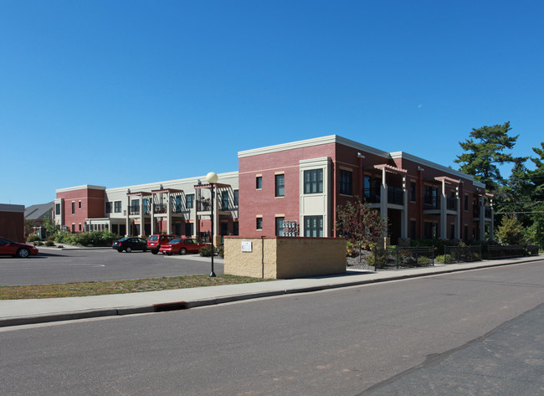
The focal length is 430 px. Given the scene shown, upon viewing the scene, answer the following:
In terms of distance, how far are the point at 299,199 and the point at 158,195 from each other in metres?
25.6

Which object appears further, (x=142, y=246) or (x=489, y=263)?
(x=142, y=246)

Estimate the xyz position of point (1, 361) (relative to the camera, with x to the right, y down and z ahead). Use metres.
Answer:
(-3.88, 2.34, 6.22)

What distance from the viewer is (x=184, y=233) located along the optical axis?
49.1m

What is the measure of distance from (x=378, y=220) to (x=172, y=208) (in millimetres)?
28092

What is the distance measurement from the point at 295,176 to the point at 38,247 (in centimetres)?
3062

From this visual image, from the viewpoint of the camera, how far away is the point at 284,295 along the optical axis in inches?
544

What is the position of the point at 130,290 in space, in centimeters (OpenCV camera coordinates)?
(-430, 283, 1321)

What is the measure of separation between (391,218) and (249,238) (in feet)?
72.4

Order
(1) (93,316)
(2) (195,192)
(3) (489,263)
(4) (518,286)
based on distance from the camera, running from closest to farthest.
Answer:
(1) (93,316)
(4) (518,286)
(3) (489,263)
(2) (195,192)

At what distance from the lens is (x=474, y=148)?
70.3 metres

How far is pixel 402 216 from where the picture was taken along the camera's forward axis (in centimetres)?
3609

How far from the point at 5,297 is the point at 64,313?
316cm

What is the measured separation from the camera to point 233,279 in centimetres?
1680

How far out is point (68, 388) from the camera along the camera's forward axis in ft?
16.6

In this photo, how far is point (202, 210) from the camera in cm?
4588

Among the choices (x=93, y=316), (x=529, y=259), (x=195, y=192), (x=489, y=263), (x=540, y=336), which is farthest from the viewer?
(x=195, y=192)

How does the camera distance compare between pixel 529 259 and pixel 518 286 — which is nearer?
pixel 518 286

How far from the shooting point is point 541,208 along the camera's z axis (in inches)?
2254

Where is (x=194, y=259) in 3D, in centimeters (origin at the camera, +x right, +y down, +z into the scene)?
(-514, 411, 2880)

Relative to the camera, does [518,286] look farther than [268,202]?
No

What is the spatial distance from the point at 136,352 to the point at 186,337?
3.96ft

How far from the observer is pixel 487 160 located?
2689 inches
